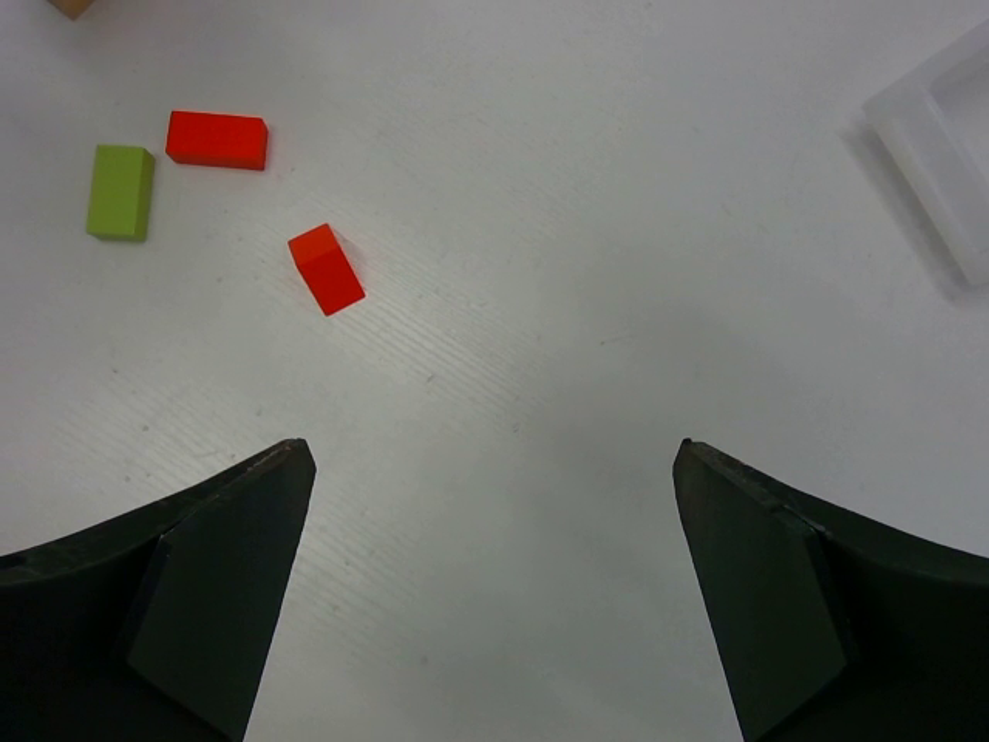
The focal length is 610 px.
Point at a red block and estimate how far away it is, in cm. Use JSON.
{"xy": [221, 139], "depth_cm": 32.8}
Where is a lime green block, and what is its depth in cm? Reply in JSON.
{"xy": [121, 169], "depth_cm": 32.3}
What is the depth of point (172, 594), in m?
0.086
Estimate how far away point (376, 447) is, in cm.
32.7
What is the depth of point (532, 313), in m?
0.340
